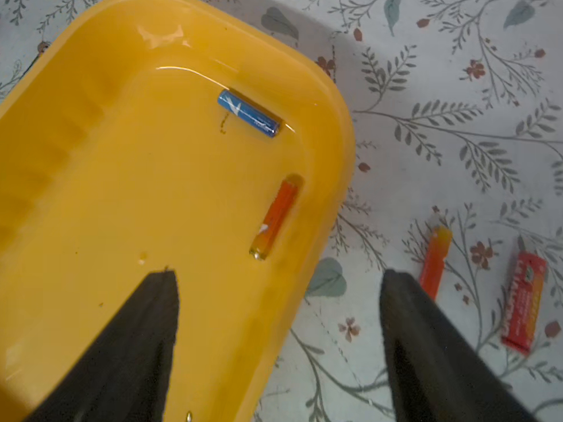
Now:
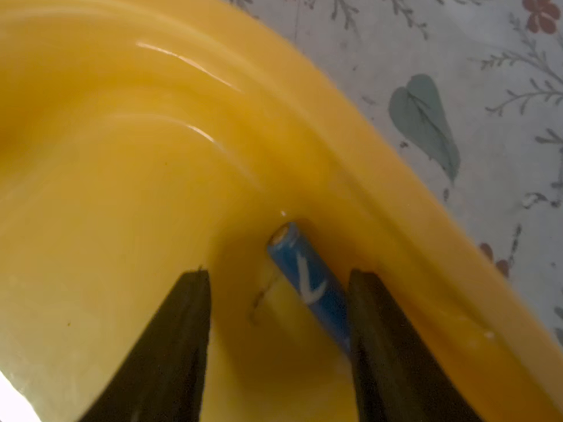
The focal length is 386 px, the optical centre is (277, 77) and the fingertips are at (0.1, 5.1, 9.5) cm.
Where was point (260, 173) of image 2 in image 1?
[210, 74]
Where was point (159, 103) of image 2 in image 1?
[162, 62]
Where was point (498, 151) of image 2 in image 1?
[313, 21]
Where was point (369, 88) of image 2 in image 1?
[251, 19]
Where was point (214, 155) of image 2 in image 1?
[189, 74]
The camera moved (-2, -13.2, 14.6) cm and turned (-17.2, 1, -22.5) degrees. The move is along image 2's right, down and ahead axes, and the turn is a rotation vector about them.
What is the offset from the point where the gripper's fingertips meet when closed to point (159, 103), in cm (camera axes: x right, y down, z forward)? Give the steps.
In image 1: (162, 62)
Lens distortion: small
With the camera's turn undone = (162, 62) rotated by (17.2, -1, 22.5) degrees = (185, -106)
Shift in y = -106 − 103 = -209 px
Pixels from centre = -106 − 77 = -183 px
Depth = (focal length × move down − pixels from centre × move ahead) / shift = (386 × (-13.2) − (-183) × 14.6) / (-209) = (-5095.2 − (-2671.8)) / (-209) = -2423.4 / (-209) = 11.6 cm
Right of the camera = (x − centre x) × depth / focal length = (159 − 277) × 11.6 / 386 = -3.5 cm
Down from the camera = (y − centre y) × depth / focal length = (103 − 77) × 11.6 / 386 = 0.8 cm
Offset = (right, down, depth) − fingertips = (-3.5, 0.8, 11.6) − (0.1, 5.1, 9.5) = (-3.6, -4.3, 2.1) cm
Between the fingers? no
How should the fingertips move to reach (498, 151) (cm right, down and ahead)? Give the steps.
In image 1: (313, 21)
Lens distortion: small
With the camera's turn undone = (313, 21) rotated by (17.2, -1, 22.5) degrees = (353, -84)
Shift in y = -84 − 151 = -235 px
Pixels from centre = -84 − 77 = -161 px
Depth = (focal length × move down − pixels from centre × move ahead) / shift = (386 × (-13.2) − (-161) × 14.6) / (-235) = (-5095.2 − (-2350.6)) / (-235) = -2744.6 / (-235) = 11.7 cm
Right of the camera = (x − centre x) × depth / focal length = (498 − 277) × 11.7 / 386 = 6.7 cm
Down from the camera = (y − centre y) × depth / focal length = (151 − 77) × 11.7 / 386 = 2.2 cm
Offset = (right, down, depth) − fingertips = (6.7, 2.2, 11.7) − (0.1, 5.1, 9.5) = (6.6, -2.9, 2.2) cm
Between the fingers? no
